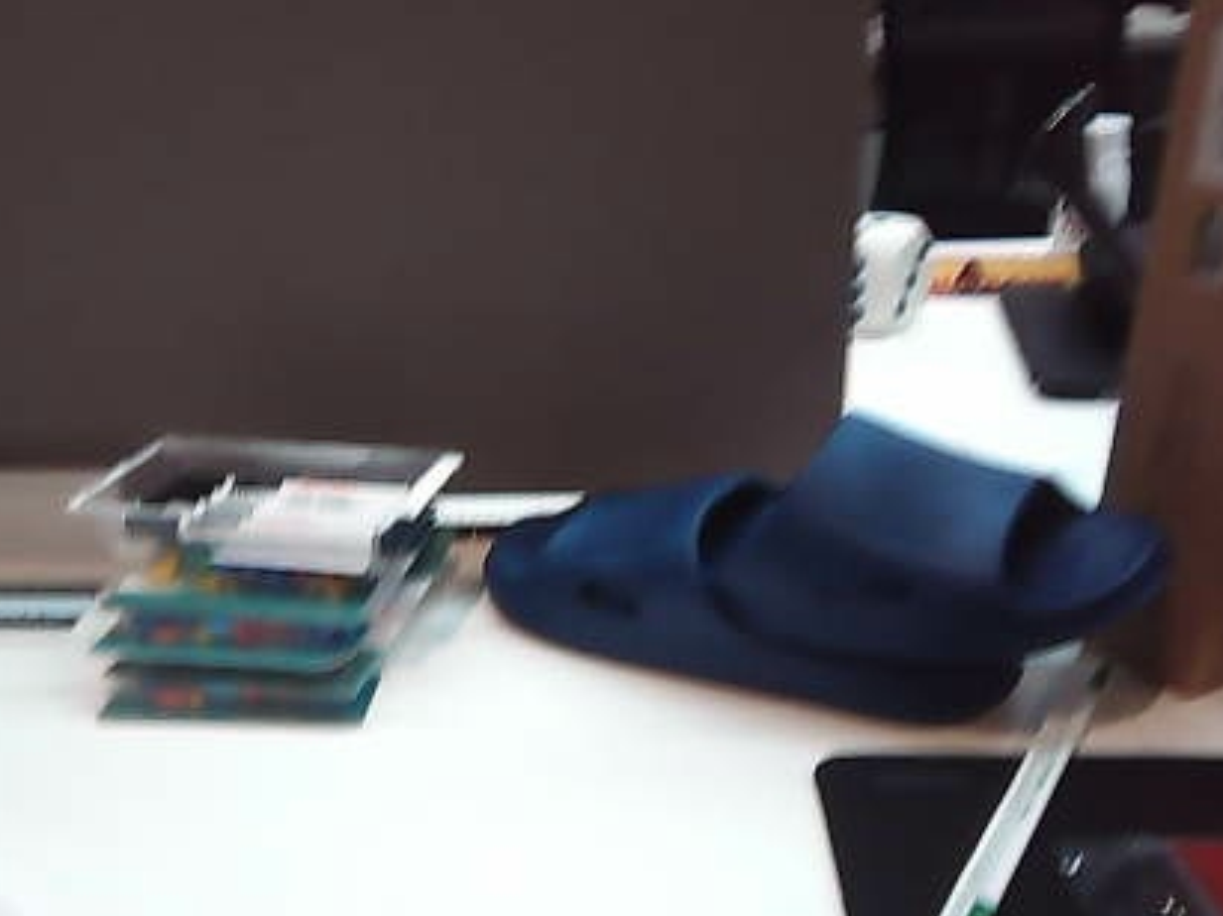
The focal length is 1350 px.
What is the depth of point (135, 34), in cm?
69.5
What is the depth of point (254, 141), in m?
0.715
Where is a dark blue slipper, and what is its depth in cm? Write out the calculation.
Pixel: (903, 551)
Opposite edges: (904, 659), (973, 462)
Apparent span = √((973 − 904)² + (659 − 462)²) = 209 px
Actual span ≈ 9.3 cm
Depth = focal length × actual span ÷ apparent span = 1350 × 9.3 ÷ 209 = 60.1 cm
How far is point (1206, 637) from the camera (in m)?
0.602
